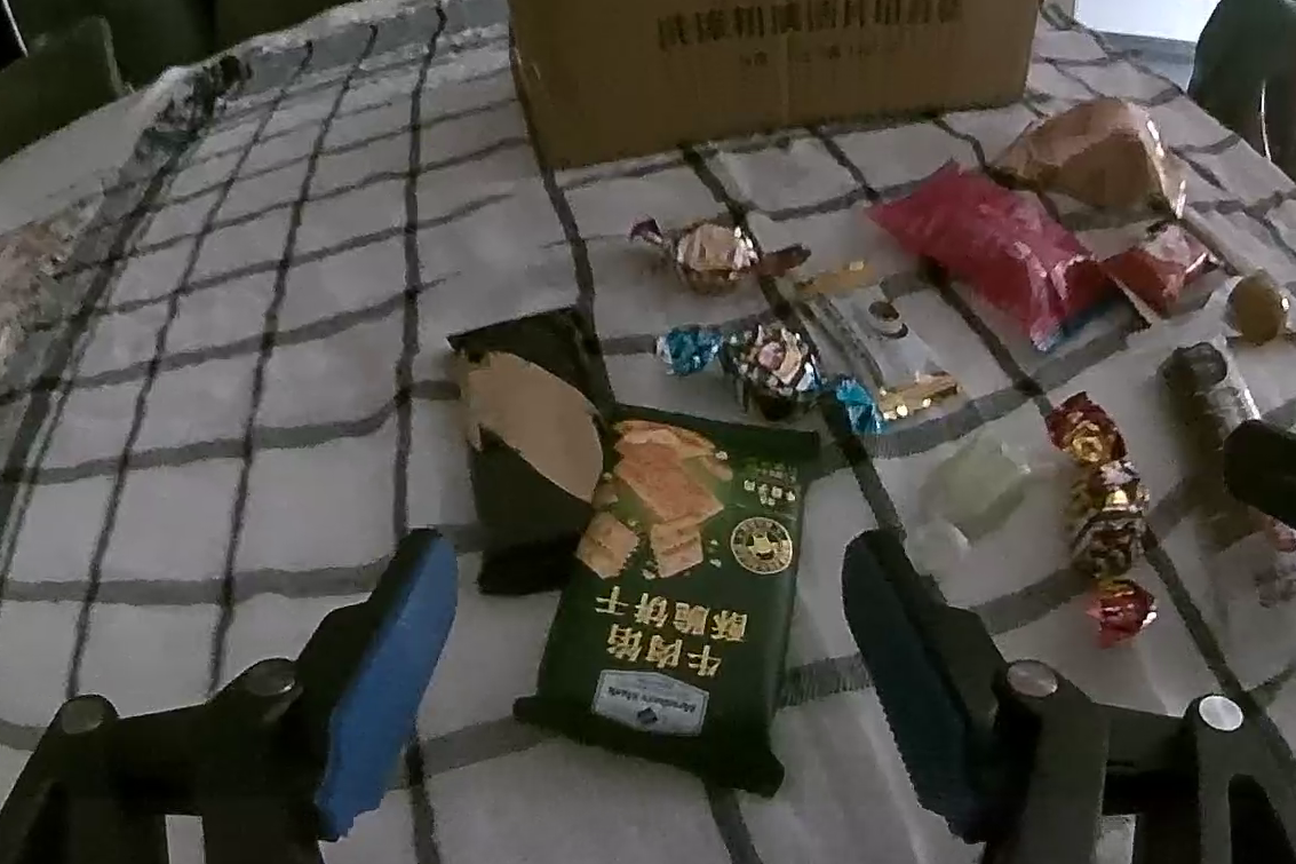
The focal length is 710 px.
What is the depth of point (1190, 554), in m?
0.130
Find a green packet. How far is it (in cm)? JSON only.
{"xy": [680, 589], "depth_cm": 13.5}
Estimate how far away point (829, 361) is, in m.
0.189
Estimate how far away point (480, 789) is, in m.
0.121
